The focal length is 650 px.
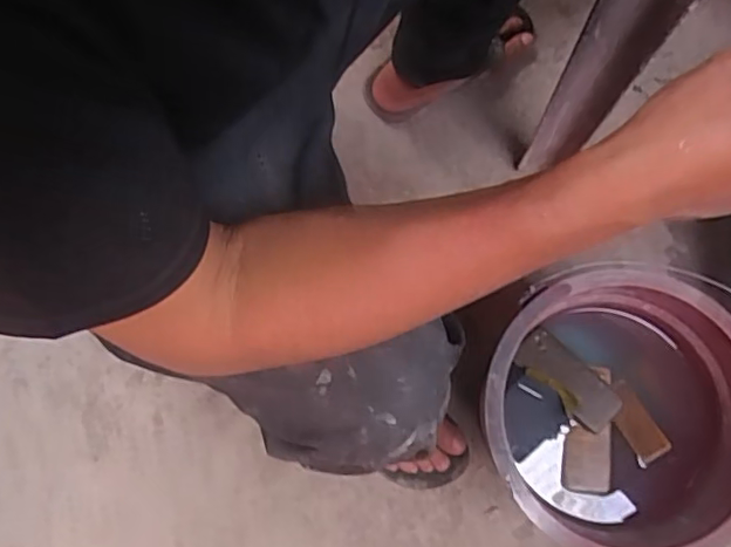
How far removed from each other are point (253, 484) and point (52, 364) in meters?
0.294

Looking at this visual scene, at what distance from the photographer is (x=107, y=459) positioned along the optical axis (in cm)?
79.4

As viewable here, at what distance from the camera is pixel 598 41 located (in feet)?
2.152

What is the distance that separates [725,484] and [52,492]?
0.743m

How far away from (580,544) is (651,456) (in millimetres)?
142

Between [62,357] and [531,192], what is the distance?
2.300ft

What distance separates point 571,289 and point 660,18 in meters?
0.264

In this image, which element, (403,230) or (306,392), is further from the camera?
(306,392)

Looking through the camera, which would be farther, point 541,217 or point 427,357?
point 427,357

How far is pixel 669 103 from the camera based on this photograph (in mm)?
298

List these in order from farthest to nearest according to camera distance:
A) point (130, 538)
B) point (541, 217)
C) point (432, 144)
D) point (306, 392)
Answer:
1. point (432, 144)
2. point (130, 538)
3. point (306, 392)
4. point (541, 217)

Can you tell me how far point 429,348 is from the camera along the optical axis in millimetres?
375

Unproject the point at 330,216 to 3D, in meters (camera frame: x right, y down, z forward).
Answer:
(-0.018, -0.029, 0.333)

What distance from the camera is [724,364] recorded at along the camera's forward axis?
26.55 inches

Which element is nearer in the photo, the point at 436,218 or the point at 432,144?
the point at 436,218

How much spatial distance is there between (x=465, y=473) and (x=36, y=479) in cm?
52.4

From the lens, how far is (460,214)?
1.020 ft

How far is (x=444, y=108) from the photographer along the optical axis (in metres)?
0.907

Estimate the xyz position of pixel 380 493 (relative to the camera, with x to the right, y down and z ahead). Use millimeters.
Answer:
(18, 271, 806)

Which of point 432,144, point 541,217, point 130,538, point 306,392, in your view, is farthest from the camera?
point 432,144

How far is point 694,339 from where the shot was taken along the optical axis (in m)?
0.695

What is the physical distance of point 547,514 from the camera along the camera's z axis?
0.612 m

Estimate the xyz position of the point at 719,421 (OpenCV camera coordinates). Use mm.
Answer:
(364, 152, 681)
